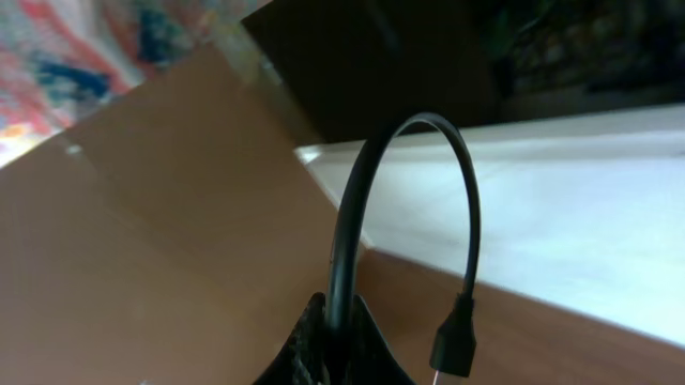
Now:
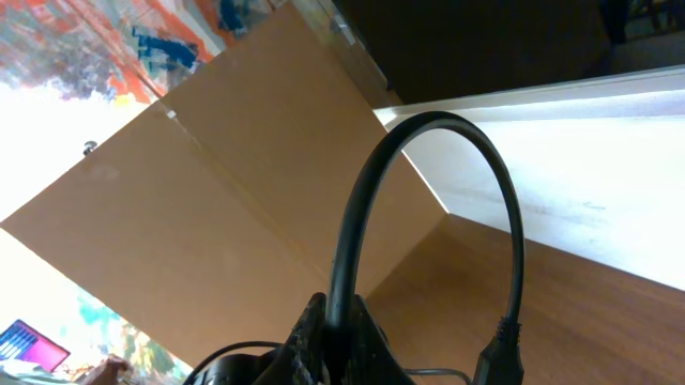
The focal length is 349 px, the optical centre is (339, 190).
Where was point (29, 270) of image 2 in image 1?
out of view
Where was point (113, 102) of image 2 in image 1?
[4, 131]
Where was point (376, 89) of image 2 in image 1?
[300, 128]
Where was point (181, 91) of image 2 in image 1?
[90, 124]
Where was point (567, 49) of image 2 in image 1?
[468, 99]
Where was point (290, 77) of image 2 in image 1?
[213, 114]
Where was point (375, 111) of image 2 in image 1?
[296, 151]
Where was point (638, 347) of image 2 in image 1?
[535, 362]
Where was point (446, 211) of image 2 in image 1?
[369, 245]
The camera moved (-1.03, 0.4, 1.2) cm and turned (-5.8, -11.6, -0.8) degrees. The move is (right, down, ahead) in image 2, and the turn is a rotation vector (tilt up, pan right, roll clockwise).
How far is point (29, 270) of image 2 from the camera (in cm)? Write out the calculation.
In image 1: out of view, so can't triangulate
Estimated depth ≈ 210.3 cm
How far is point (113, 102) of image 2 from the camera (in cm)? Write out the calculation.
In image 1: (4, 131)
Lens distortion: small
Corrected for the turn = (4, 131) rotated by (5.8, 11.6, 0.8) degrees = (115, 102)
Disparity in x = 115 − 113 = 2 px, too small to triangulate
Estimated depth ≈ 203.9 cm
